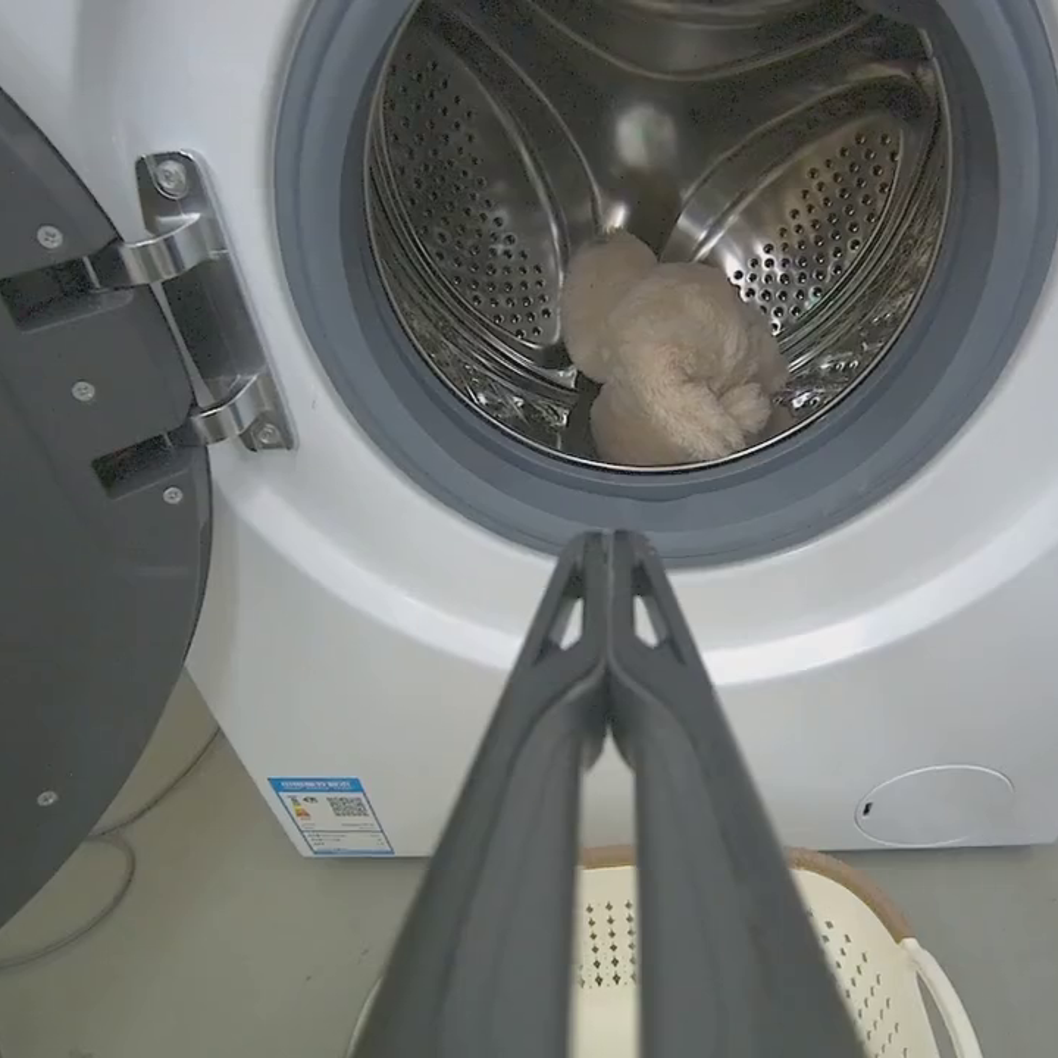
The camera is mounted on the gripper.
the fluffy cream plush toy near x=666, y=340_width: 13.7 centimetres.
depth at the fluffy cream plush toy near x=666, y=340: 46.0 centimetres.
